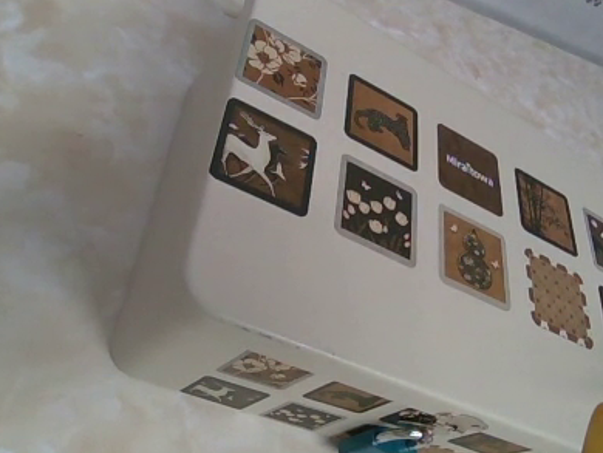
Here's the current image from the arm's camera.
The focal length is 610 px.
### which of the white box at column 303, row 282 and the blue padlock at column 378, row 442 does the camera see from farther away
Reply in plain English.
Probably the blue padlock.

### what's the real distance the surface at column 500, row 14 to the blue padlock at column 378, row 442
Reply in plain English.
They're about 52.8cm apart.

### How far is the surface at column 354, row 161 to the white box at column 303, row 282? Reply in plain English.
Close to 6.4cm.

